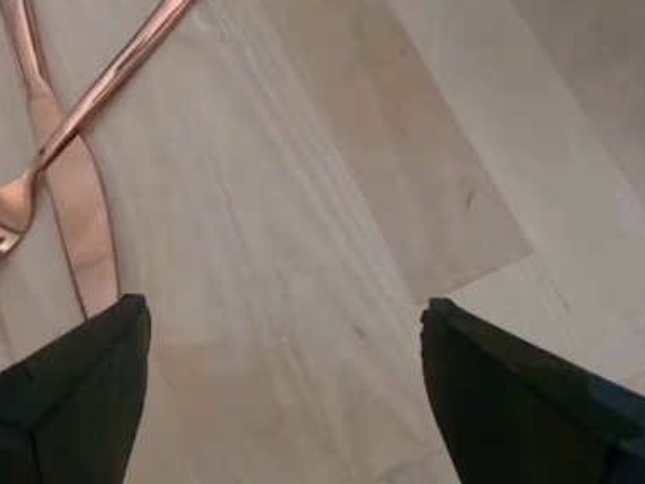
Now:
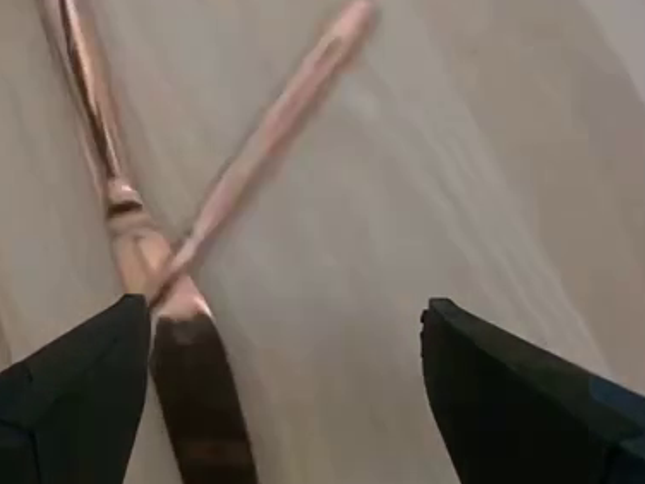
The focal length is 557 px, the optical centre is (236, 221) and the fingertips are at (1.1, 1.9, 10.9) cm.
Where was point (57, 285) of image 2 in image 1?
out of view
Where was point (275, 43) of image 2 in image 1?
out of view
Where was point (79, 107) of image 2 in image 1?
[13, 34]
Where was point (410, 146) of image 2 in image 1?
[235, 55]
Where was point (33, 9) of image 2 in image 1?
out of view
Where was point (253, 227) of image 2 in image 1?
[125, 110]
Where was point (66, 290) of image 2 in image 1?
[2, 151]
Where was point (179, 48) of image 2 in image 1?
out of view
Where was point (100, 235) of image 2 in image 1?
[23, 114]
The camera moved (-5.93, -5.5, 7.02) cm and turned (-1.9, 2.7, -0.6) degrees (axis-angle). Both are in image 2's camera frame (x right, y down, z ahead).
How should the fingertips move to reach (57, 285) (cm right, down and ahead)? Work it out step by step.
Match in image 1: out of view, so can't triangulate
Depth ≈ 14.6 cm
Right of the camera = (x - centre x) · depth / focal length = (57 - 236) · 14.6 / 557 = -4.7 cm
Down from the camera = (y - centre y) · depth / focal length = (285 - 221) · 14.6 / 557 = 1.7 cm
From the fingertips = (right, down, depth) - fingertips = (-4.7, 1.7, 14.6) - (1.1, 1.9, 10.9) = (-5.8, -0.2, 3.7) cm
Is that point where the fingertips would close? no
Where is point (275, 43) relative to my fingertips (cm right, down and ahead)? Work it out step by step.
Match in image 1: out of view, so can't triangulate
Depth ≈ 16.1 cm
Right of the camera = (x - centre x) · depth / focal length = (275 - 236) · 16.1 / 557 = 1.1 cm
Down from the camera = (y - centre y) · depth / focal length = (43 - 221) · 16.1 / 557 = -5.1 cm
From the fingertips = (right, down, depth) - fingertips = (1.1, -5.1, 16.1) - (1.1, 1.9, 10.9) = (0.0, -7.0, 5.2) cm
Is that point where the fingertips would close? no
